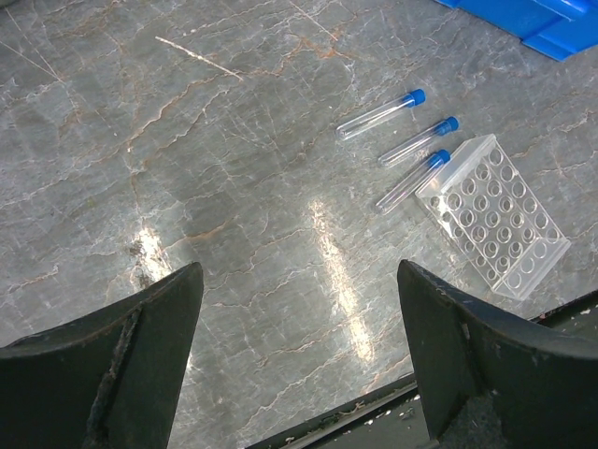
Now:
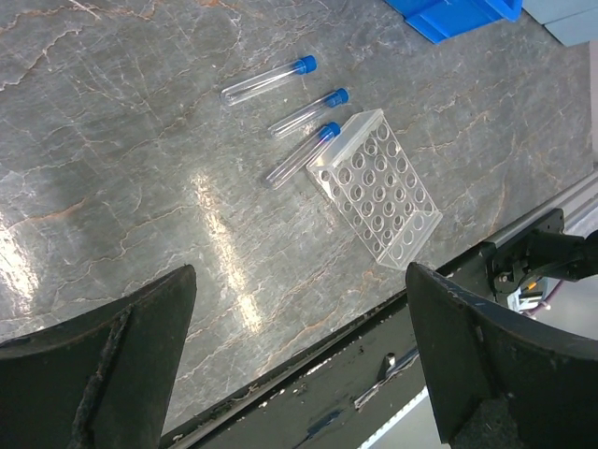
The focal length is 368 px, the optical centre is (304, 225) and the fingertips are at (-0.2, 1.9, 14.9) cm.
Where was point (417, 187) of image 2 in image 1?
[537, 212]
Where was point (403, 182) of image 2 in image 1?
[521, 208]
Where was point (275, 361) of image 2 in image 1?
[381, 381]
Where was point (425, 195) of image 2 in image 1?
[548, 221]
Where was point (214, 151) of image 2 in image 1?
[329, 180]
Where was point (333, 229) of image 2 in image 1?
[442, 254]
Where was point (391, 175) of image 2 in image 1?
[508, 200]
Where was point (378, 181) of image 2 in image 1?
[492, 206]
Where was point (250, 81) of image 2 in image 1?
[362, 117]
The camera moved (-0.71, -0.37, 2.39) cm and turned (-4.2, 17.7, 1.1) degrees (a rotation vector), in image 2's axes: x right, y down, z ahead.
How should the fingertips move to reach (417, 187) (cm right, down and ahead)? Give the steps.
Same point in image 1: (537, 212)
Lens distortion: small, but the parallax is too slight for a reliable depth
Estimated depth ≈ 35.2 cm
Right of the camera = (x − centre x) × depth / focal length = (417 − 304) × 35.2 / 368 = 10.8 cm
Down from the camera = (y − centre y) × depth / focal length = (187 − 225) × 35.2 / 368 = -3.6 cm
Offset = (right, down, depth) − fingertips = (10.8, -3.6, 35.2) − (-0.2, 1.9, 14.9) = (11.0, -5.5, 20.3) cm
Between the fingers? no
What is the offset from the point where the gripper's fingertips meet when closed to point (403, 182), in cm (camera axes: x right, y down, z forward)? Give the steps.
Same point in image 1: (521, 208)
Lens distortion: small, but the parallax is too slight for a reliable depth
Estimated depth ≈ 34.1 cm
Right of the camera = (x − centre x) × depth / focal length = (403 − 304) × 34.1 / 368 = 9.2 cm
Down from the camera = (y − centre y) × depth / focal length = (182 − 225) × 34.1 / 368 = -4.0 cm
Offset = (right, down, depth) − fingertips = (9.2, -4.0, 34.1) − (-0.2, 1.9, 14.9) = (9.4, -5.9, 19.2) cm
Between the fingers? no
